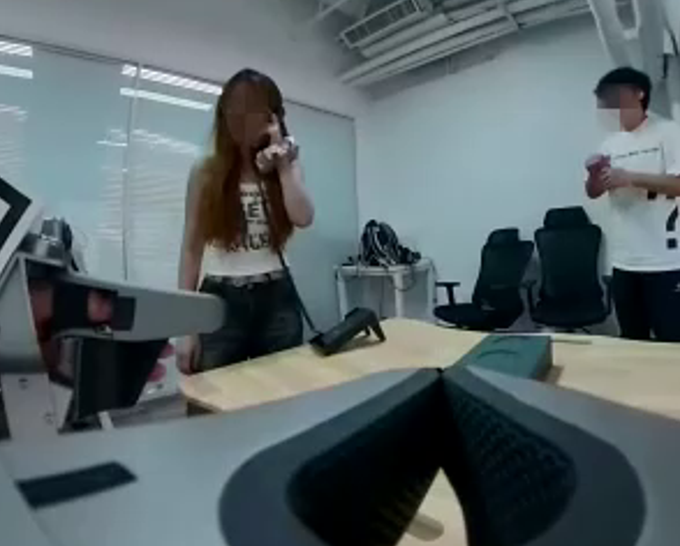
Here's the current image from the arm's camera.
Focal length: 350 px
**Any box in view? True or false?**
True.

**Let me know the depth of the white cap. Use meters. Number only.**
Not visible.

**Which one is less deep in the scene, the point at (315, 239) or the point at (630, 40)?**
point at (630, 40)

